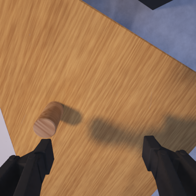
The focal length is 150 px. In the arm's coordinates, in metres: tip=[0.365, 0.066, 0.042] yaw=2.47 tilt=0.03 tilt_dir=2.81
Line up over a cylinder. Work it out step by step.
Cylinder: pixel (48, 120)
Spot straight below the gripper: (95, 109)
Gap right in the picture ≈ -0.053 m
Gap up in the picture ≈ 0.013 m, after correcting for the viewing angle (in raw pixels, the point is below the landing spot)
Picture right, in the arm's axes = (cos(yaw), sin(yaw)) = (cos(2.47), sin(2.47)) = (-0.783, 0.622)
Picture up, in the arm's axes = (-sin(yaw), cos(yaw)) = (-0.622, -0.783)
Move = gap right * picture right + gap up * picture up = -0.053 * (-0.783, 0.622) + 0.013 * (-0.622, -0.783) = (0.033, -0.043) m
New position = tip + move = (0.365, 0.066) + (0.033, -0.043) = (0.398, 0.023) m
Length of the move = sqrt(0.033^2 + (-0.043)^2) = 0.054 m
Lined up already (within 0.02 m)? 0.054 >= 0.02, so no
